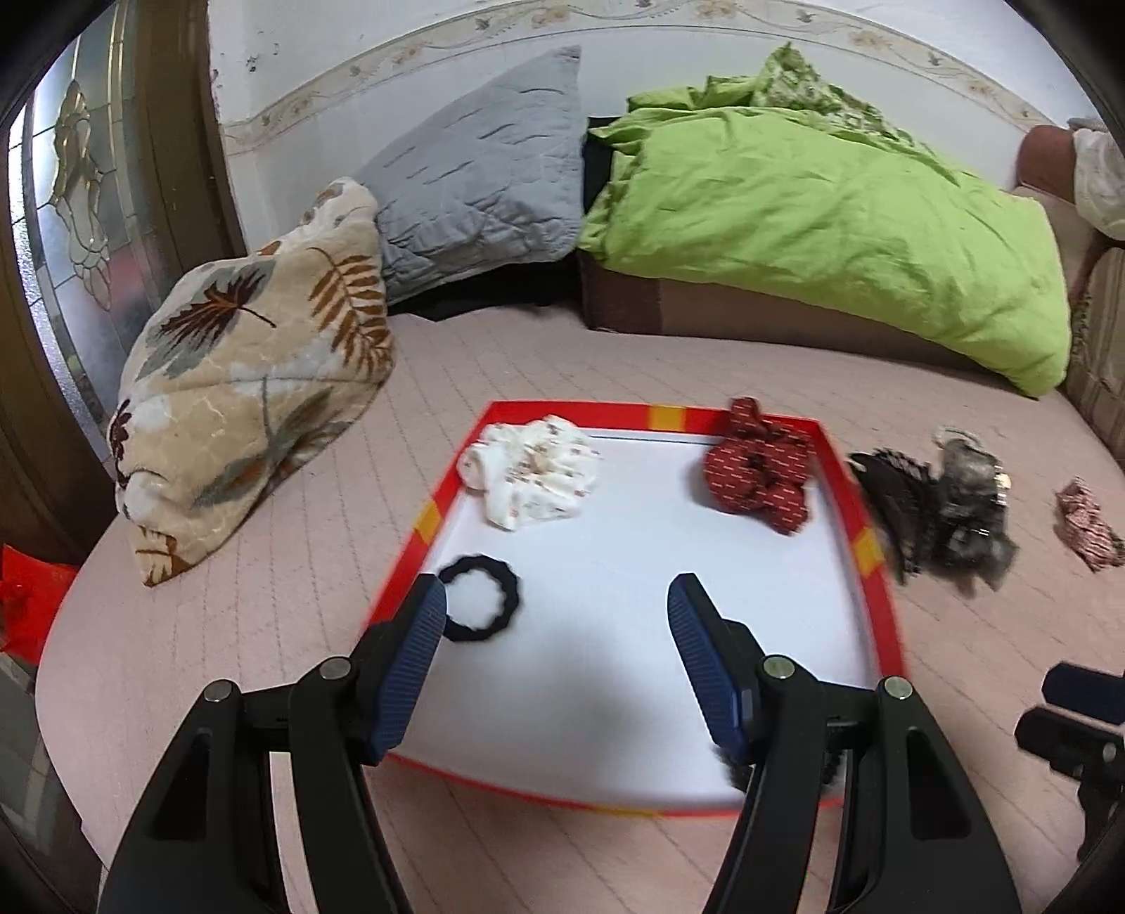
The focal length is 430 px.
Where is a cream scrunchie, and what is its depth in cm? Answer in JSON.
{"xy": [535, 479], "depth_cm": 26.6}
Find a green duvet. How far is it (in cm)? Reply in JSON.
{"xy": [830, 211], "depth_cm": 32.6}
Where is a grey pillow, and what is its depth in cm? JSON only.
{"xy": [486, 169], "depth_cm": 42.5}
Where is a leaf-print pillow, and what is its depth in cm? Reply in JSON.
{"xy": [247, 394], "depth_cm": 28.7}
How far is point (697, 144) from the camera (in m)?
0.350
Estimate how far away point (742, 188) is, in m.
0.350
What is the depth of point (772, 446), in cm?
26.4
